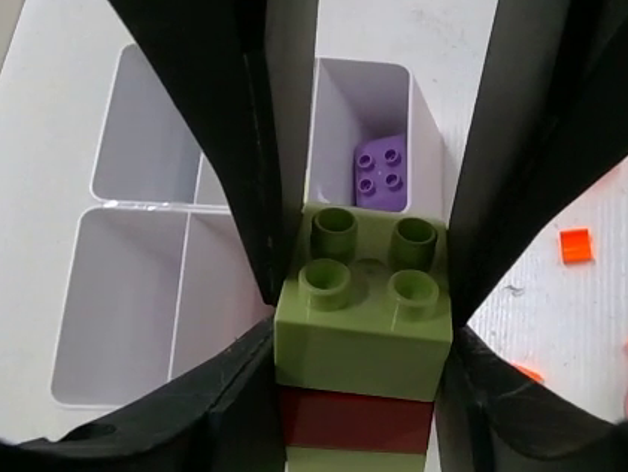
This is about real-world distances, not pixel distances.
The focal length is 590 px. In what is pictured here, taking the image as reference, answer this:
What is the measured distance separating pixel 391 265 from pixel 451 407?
0.032 m

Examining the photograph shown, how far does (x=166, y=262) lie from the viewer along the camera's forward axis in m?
0.341

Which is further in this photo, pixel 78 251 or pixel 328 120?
pixel 328 120

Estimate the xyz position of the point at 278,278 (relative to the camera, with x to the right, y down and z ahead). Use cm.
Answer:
(-0.6, 0.8, 10.9)

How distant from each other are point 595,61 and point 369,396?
3.08 inches

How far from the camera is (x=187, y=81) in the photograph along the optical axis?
0.240ft

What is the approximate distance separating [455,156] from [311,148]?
113mm

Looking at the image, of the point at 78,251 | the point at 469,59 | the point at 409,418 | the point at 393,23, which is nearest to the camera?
the point at 409,418

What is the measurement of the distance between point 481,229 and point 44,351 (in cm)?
45.1

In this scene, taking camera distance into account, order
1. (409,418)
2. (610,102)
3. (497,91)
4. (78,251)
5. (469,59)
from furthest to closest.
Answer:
1. (469,59)
2. (78,251)
3. (409,418)
4. (497,91)
5. (610,102)

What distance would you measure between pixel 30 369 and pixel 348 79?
331 mm

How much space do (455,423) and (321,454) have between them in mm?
45

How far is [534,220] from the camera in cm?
8.4

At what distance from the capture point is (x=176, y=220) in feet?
0.996

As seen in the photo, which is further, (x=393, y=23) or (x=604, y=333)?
(x=393, y=23)

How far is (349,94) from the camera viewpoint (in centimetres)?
34.9

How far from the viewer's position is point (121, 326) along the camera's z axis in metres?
0.308

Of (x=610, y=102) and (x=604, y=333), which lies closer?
(x=610, y=102)

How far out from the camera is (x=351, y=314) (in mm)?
106

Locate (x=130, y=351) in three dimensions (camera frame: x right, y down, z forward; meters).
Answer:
(-0.093, 0.060, 0.310)

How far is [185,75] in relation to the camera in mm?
72

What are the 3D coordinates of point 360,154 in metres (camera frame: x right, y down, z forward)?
(0.028, -0.049, 0.351)

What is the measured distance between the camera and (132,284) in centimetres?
31.7
